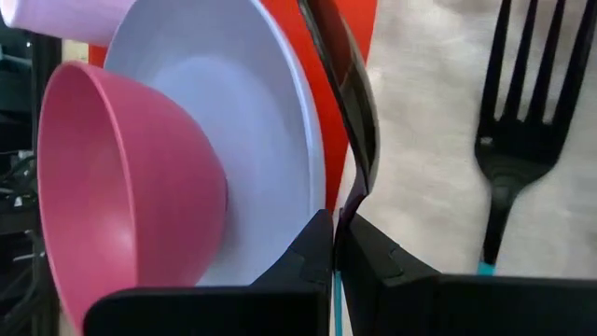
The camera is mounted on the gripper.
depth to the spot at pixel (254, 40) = 16.8 cm
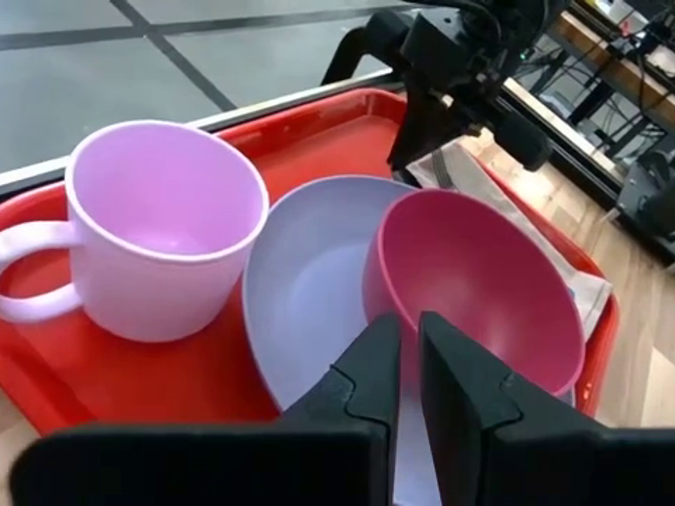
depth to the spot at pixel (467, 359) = 7.8 cm
